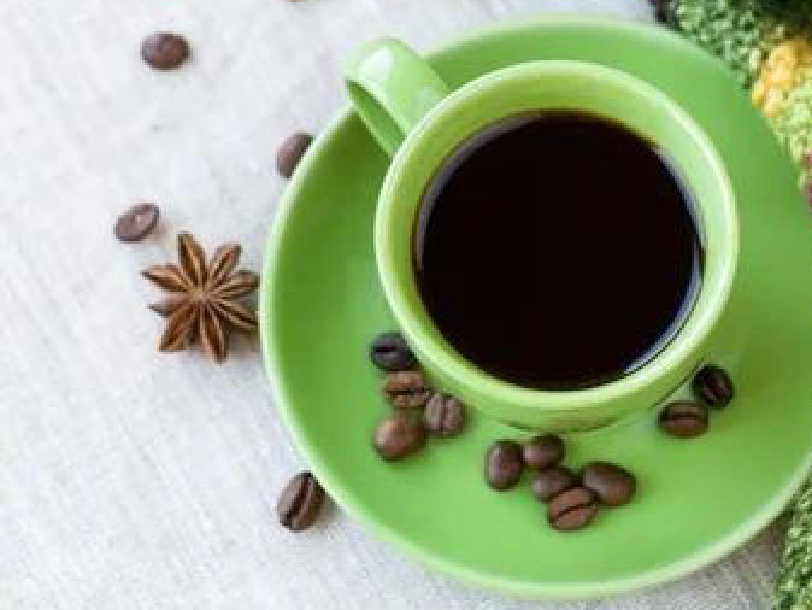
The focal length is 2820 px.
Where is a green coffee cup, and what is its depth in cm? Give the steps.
Position in the image: (446, 131)
Edge pixels: (374, 44), (683, 382)
Apparent span = √((683 − 374)² + (382 − 44)²) = 458 px
True span ≈ 9.3 cm
Depth = focal length × true span / apparent span = 2820 × 9.3 / 458 = 57.3 cm
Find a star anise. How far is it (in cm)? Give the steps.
Position in the image: (203, 297)
Edge pixels: (196, 242), (206, 350)
Apparent span = √((206 − 196)² + (350 − 242)²) = 108 px
True span ≈ 2.4 cm
Depth = focal length × true span / apparent span = 2820 × 2.4 / 108 = 62.7 cm
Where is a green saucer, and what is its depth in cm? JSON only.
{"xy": [666, 466], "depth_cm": 59.6}
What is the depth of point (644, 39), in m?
0.618
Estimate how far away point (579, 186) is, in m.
0.593
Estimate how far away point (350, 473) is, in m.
0.591
